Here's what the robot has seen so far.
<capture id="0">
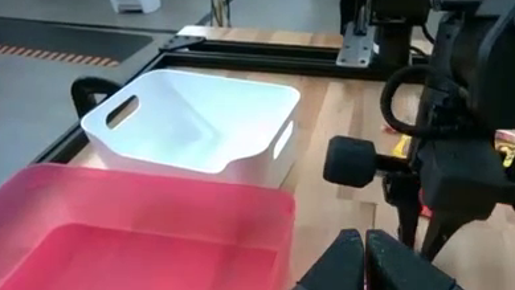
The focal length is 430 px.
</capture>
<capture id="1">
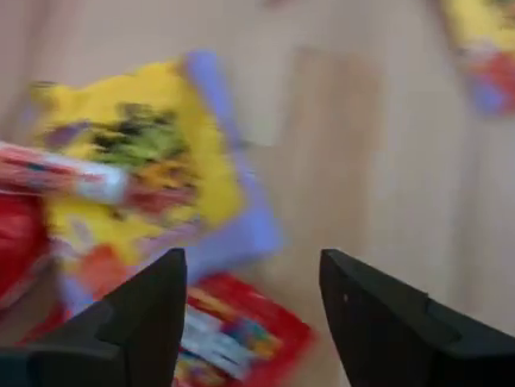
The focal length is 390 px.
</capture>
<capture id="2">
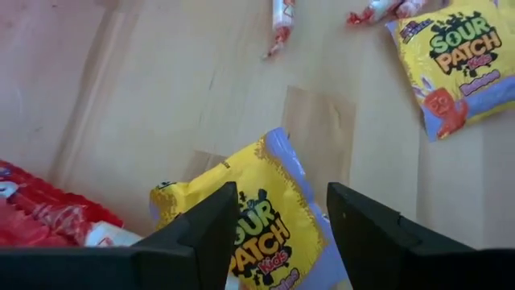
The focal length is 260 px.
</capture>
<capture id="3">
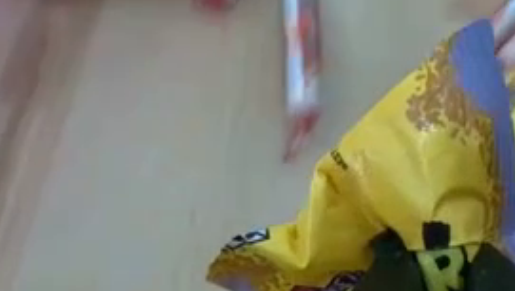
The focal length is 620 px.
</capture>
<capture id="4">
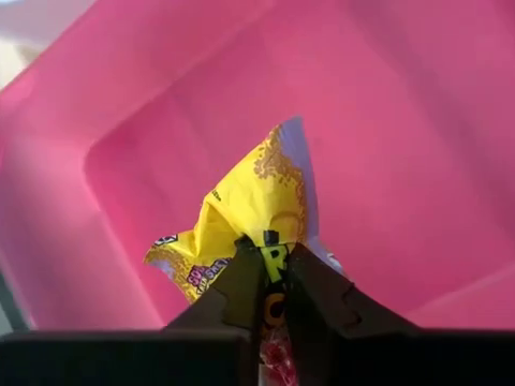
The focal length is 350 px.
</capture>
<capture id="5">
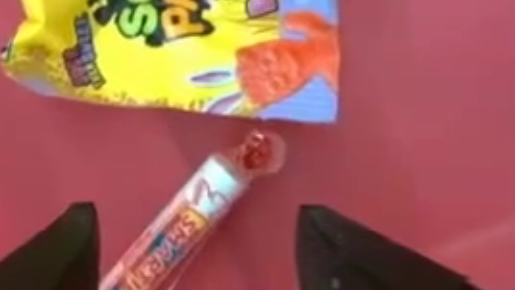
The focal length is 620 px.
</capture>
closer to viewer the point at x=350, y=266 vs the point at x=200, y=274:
point at x=350, y=266
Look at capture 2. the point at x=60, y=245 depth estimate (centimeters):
10
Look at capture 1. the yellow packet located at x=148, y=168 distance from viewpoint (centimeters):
13
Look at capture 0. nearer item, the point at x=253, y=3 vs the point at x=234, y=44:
point at x=234, y=44
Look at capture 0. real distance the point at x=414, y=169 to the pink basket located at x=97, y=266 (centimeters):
29
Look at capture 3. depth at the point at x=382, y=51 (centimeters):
24
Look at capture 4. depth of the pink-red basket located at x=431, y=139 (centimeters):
17
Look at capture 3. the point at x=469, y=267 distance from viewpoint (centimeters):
9
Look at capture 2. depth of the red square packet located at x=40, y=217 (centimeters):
10
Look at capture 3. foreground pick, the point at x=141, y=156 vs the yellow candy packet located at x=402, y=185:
yellow candy packet located at x=402, y=185
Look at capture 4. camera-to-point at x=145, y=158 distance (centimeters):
20
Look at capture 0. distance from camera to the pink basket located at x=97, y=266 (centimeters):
40
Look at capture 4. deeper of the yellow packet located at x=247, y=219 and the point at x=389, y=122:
point at x=389, y=122
